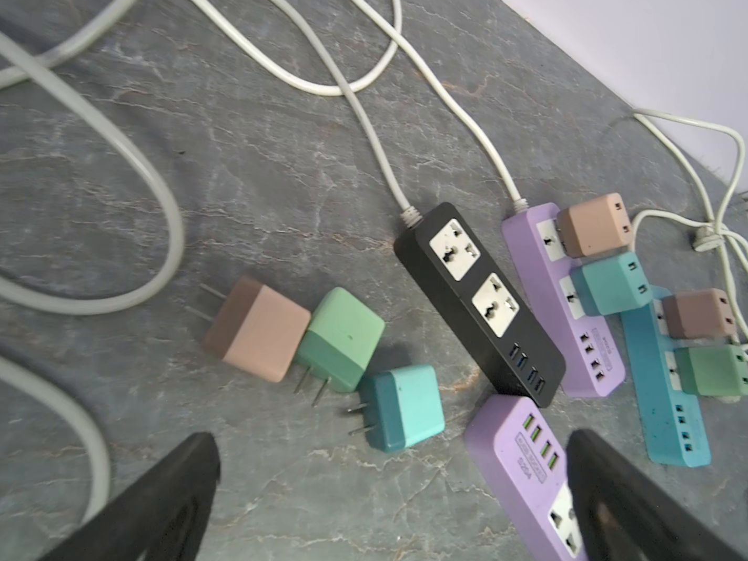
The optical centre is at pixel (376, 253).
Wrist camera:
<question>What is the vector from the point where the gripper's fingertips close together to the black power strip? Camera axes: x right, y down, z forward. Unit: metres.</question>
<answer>(0.046, -0.045, 0.166)</answer>
